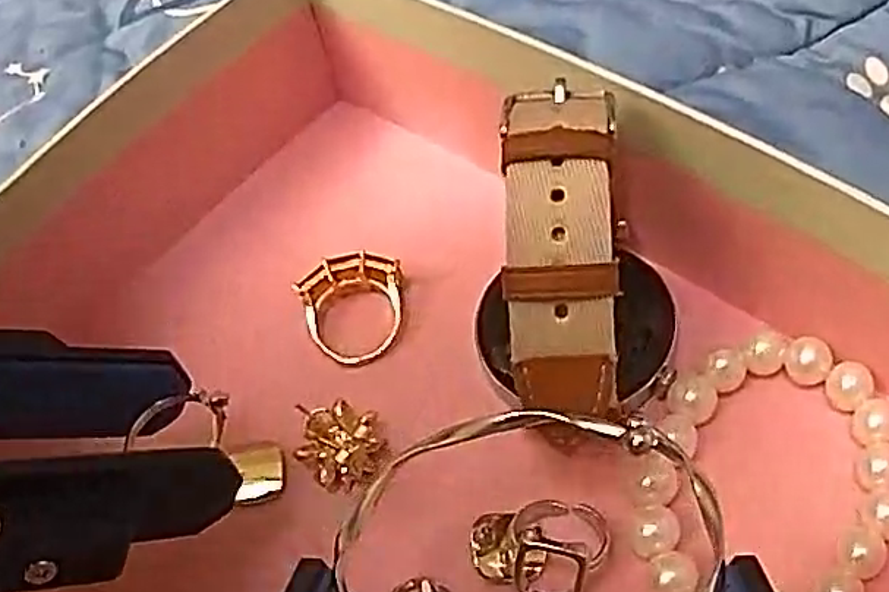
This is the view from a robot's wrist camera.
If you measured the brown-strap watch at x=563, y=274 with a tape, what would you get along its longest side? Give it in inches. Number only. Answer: 2.2
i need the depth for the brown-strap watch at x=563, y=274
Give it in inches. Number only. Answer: 5.3
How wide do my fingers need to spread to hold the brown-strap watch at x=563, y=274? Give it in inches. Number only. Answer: 0.7
